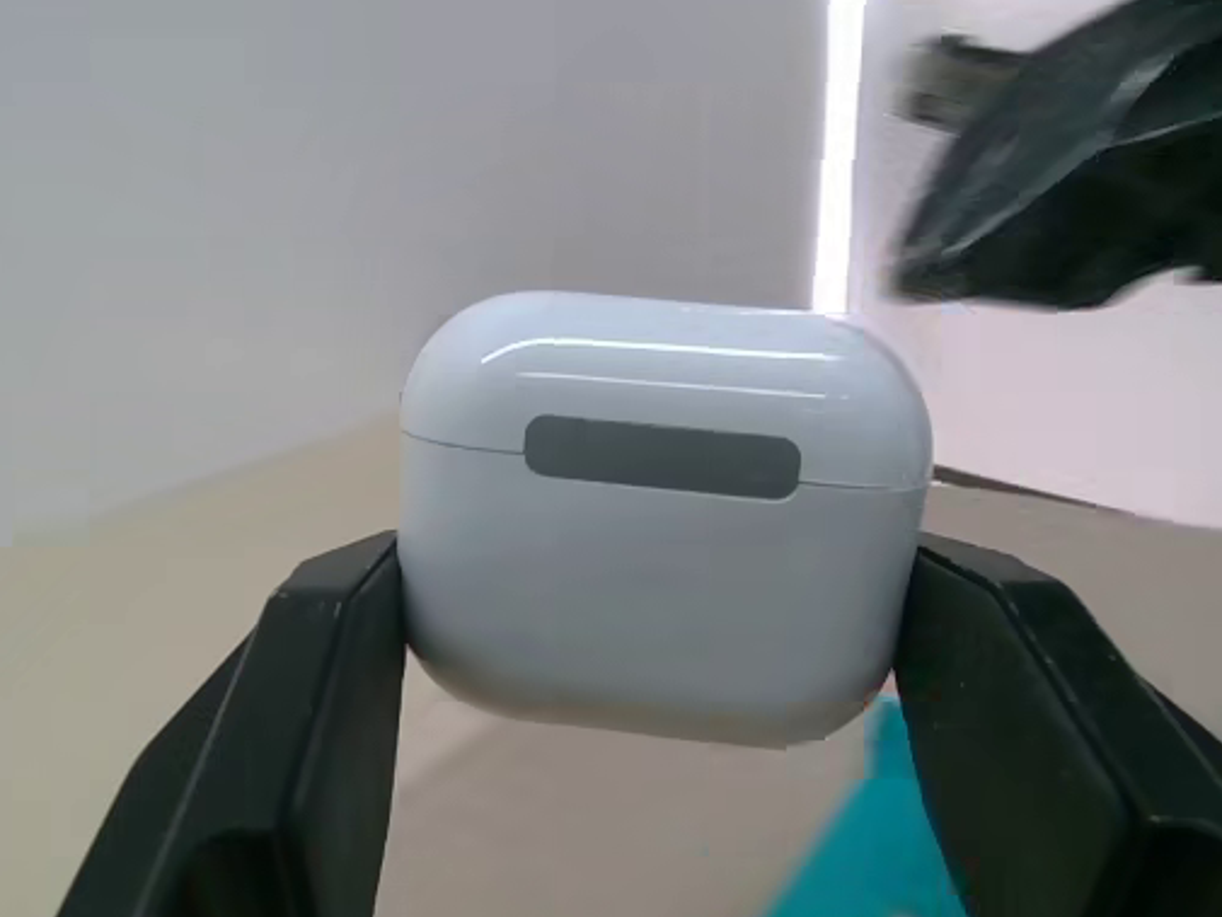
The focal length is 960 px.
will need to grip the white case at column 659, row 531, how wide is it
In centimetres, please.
4.6 cm
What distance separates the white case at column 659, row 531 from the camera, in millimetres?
85 mm
